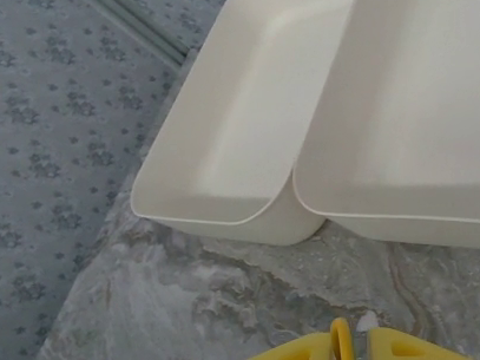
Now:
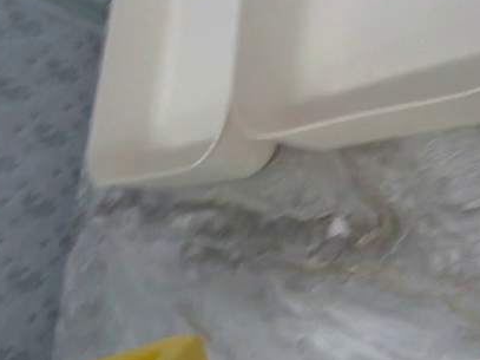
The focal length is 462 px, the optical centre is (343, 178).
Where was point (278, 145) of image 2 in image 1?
[326, 222]
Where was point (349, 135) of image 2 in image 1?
[407, 232]
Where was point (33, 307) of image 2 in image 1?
[26, 318]
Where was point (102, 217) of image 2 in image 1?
[124, 245]
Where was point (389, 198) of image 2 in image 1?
[431, 307]
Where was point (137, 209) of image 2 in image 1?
[162, 247]
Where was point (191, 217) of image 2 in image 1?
[216, 271]
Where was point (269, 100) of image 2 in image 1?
[330, 177]
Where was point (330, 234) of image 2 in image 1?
[359, 328]
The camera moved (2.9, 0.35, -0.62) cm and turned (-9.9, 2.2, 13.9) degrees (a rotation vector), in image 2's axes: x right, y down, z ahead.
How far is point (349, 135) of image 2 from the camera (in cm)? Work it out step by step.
In image 1: (407, 232)
Lens distortion: small
Without the rotation = (407, 232) rotated by (9.9, -2.2, -13.9) degrees = (390, 138)
Shift in x = 390 - 349 = 41 px
Pixels from centre = 390 - 343 = 47 px
Depth = (focal length × move right - pixels from centre × move ahead) / shift = (462 × 2.9 - 47 × (-0.62)) / 41 = (1339.8 - (-29.14)) / 41 = 1368.94 / 41 = 33.4 cm
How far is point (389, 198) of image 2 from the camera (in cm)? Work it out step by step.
In image 1: (431, 307)
Lens distortion: small
Without the rotation = (431, 307) rotated by (9.9, -2.2, -13.9) degrees = (429, 203)
Shift in x = 429 - 389 = 40 px
Pixels from centre = 429 - 343 = 86 px
Depth = (focal length × move right - pixels from centre × move ahead) / shift = (462 × 2.9 - 86 × (-0.62)) / 40 = (1339.8 - (-53.32)) / 40 = 1393.12 / 40 = 34.8 cm
